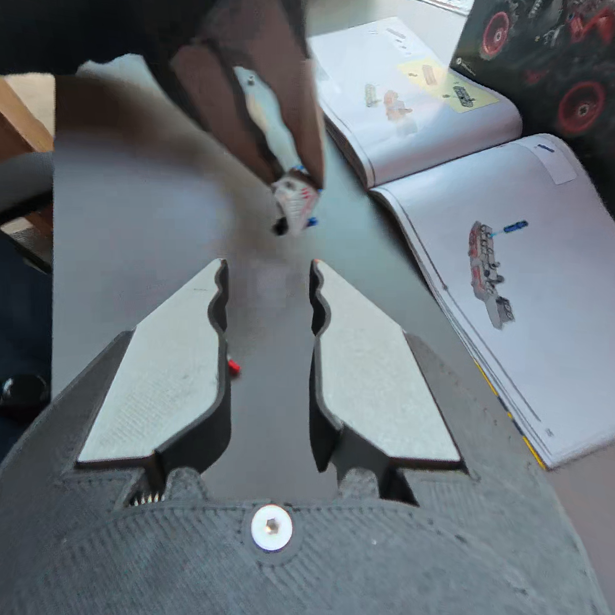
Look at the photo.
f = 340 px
the depth at the held assembly at (293, 204)?
[1] 29 cm
[2] 18 cm
[3] 48 cm
2

Which would the camera see as farther away: the point at (182, 108) or the open instruction booklet at (521, 285)?
[1] the point at (182, 108)
[2] the open instruction booklet at (521, 285)
2

So how far away from us is the dark set box at (587, 23) in this picture?
[1] 21 cm
[2] 10 cm
1

